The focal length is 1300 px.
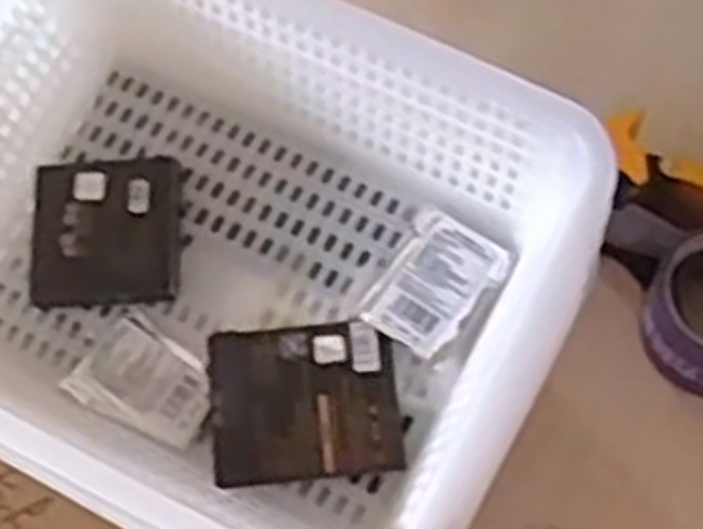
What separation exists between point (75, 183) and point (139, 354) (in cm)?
10.5

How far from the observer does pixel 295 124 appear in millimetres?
739

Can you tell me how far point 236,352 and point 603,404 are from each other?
0.742 feet

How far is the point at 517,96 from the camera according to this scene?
0.636 metres

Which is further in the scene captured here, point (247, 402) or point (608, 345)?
point (608, 345)

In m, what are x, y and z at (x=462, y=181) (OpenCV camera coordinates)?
(0.060, -0.045, 0.702)

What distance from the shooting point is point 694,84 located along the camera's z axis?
3.027 feet

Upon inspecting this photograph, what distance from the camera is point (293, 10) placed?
67.2cm

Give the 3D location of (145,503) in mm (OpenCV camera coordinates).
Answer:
(-92, 106, 579)

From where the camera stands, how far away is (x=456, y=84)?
64.9cm

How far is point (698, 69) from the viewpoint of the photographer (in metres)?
0.931

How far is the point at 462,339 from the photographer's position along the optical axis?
0.684 meters

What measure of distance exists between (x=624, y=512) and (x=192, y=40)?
362 mm

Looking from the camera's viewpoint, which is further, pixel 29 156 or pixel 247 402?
pixel 29 156

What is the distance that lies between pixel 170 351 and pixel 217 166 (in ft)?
0.366

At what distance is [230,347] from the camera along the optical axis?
69.6cm

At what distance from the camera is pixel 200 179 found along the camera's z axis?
73.3 centimetres

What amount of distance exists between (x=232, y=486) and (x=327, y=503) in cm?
5.0

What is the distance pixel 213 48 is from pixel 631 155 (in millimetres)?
252

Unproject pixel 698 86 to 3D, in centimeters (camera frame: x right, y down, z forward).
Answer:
(24.6, -12.6, 92.1)
